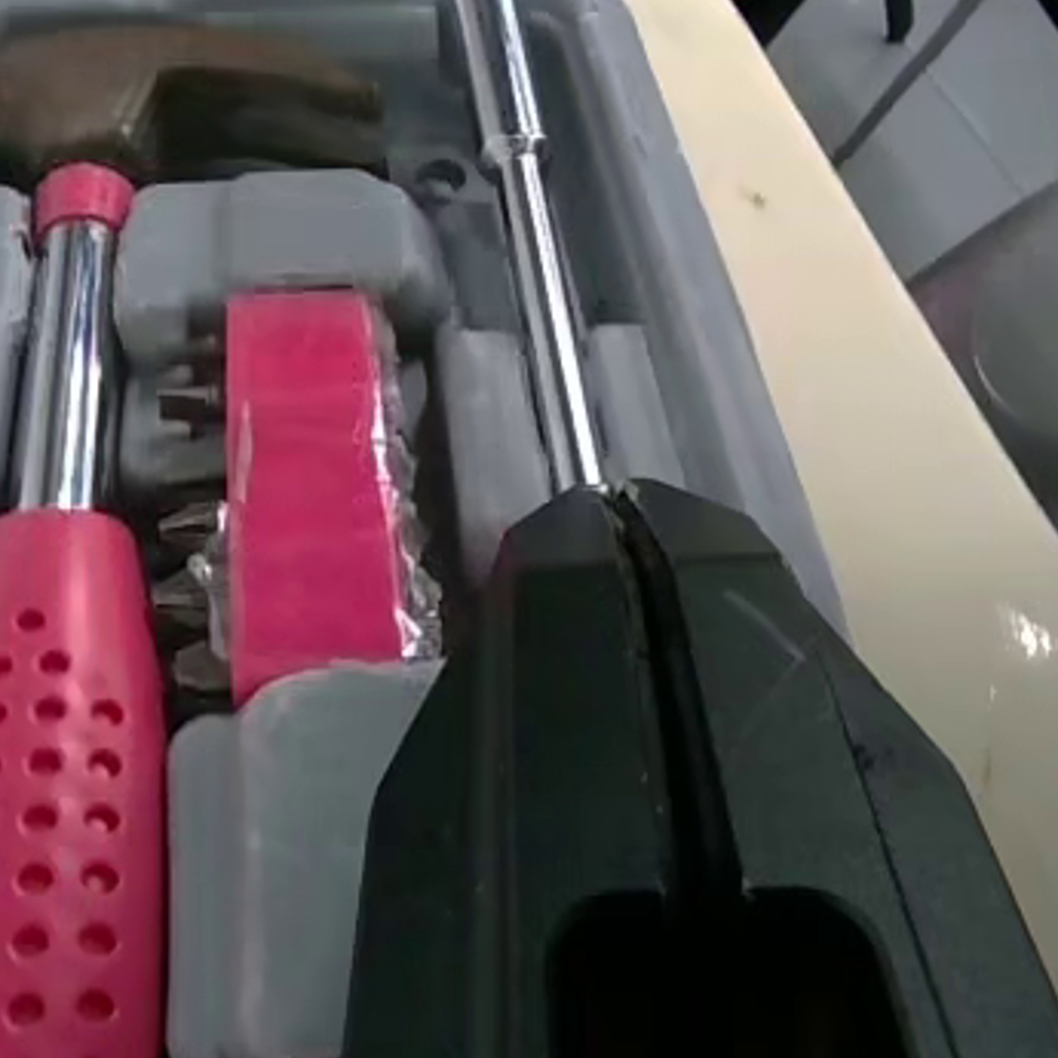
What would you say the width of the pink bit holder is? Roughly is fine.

16 mm

